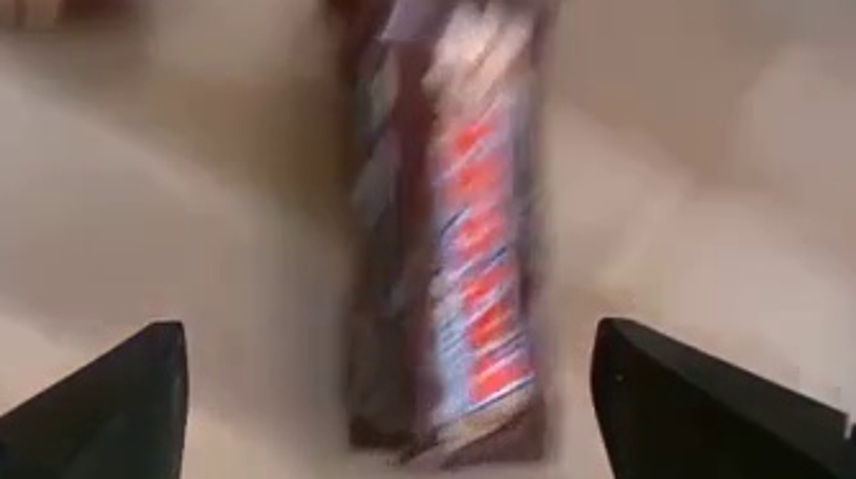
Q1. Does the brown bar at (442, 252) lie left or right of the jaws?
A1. right

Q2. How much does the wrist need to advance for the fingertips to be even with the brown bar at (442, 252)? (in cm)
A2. approx. 4.0 centimetres

